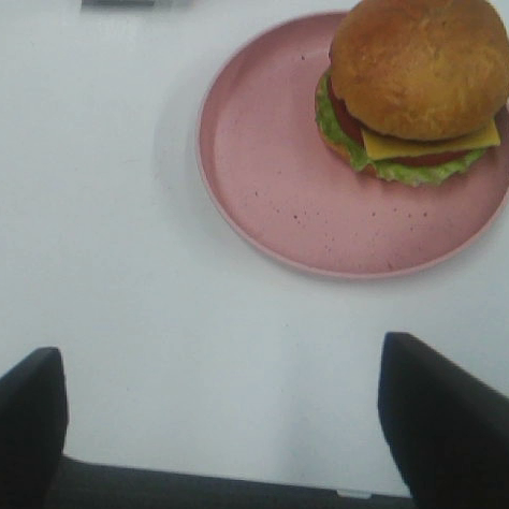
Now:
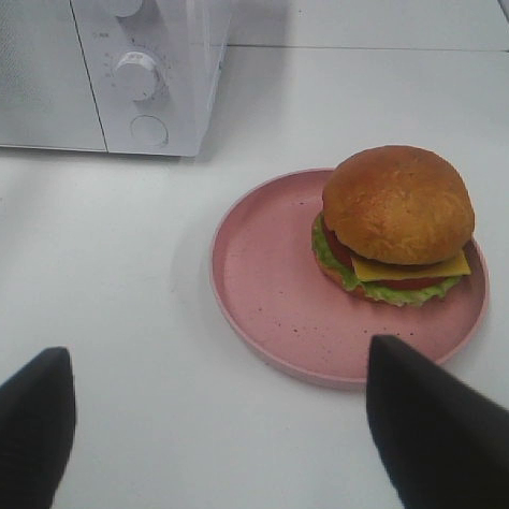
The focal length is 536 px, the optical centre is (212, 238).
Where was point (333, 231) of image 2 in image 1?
[342, 100]
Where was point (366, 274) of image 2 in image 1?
[379, 151]
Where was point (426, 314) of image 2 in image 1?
[445, 191]
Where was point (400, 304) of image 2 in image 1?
[415, 184]
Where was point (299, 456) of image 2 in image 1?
[299, 354]
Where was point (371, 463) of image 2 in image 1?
[375, 357]
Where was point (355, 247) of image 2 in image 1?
[369, 121]
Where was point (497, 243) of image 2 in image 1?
out of view
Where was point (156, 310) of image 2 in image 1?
[138, 199]
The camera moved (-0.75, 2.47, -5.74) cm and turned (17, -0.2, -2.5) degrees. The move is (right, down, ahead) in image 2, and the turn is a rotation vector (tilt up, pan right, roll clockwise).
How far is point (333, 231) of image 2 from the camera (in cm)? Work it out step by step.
In image 1: (342, 100)
Lens distortion: small
With the camera's turn undone = (342, 100) rotated by (-17, 0.2, 2.5) degrees = (342, 268)
Parallax in y = 268 - 231 = 37 px
Pixels from centre = 268 - 238 = 30 px
Depth = (focal length × move down - pixels from centre × move ahead) / parallax = (536 × 2.47 - 30 × (-5.74)) / 37 = (1323.92 - (-172.2)) / 37 = 1496.12 / 37 = 40.4 cm
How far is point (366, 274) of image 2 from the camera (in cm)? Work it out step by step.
In image 1: (379, 151)
Lens distortion: small
With the camera's turn undone = (379, 151) rotated by (-17, 0.2, 2.5) degrees = (381, 319)
Parallax in y = 319 - 274 = 45 px
Pixels from centre = 319 - 238 = 81 px
Depth = (focal length × move down - pixels from centre × move ahead) / parallax = (536 × 2.47 - 81 × (-5.74)) / 45 = (1323.92 - (-464.94)) / 45 = 1788.86 / 45 = 39.8 cm
